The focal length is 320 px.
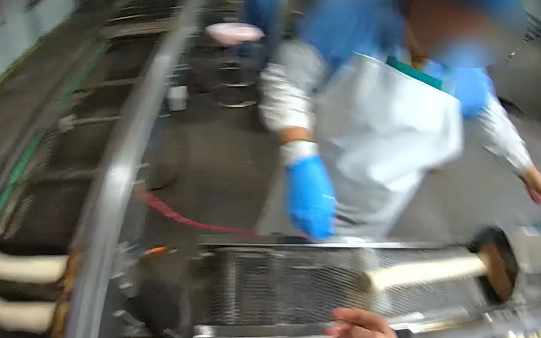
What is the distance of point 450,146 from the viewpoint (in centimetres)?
64.5

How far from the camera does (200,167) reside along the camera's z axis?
1.539 metres

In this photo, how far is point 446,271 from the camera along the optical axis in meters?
0.637

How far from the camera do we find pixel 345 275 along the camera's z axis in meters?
0.597

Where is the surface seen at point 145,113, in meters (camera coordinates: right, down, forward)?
(-0.361, -0.171, 0.870)

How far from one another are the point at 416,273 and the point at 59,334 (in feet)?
2.386

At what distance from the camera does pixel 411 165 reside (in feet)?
2.199

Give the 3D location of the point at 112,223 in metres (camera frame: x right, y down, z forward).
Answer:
(-0.327, 0.107, 0.594)

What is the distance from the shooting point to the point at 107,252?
0.547m

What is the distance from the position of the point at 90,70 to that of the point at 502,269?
1.885 metres

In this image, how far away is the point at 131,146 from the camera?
2.485 ft

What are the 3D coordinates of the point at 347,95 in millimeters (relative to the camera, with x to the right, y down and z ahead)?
(153, -150, 609)

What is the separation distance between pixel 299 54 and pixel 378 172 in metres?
0.305

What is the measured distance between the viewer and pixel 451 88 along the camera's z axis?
61.9 cm

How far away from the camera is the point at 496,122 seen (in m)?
0.683
